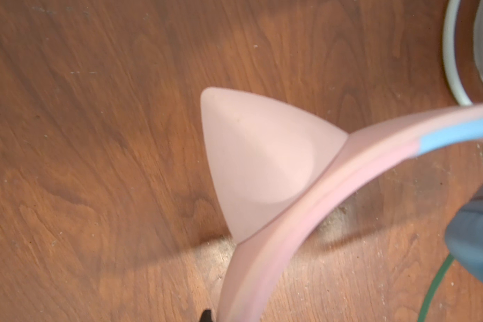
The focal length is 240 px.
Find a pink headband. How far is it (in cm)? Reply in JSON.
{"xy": [288, 165], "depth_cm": 6.5}
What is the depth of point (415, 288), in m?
0.239
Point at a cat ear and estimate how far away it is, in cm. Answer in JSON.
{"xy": [272, 146], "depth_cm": 6.7}
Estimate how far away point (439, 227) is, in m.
0.225
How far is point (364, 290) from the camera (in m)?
0.230
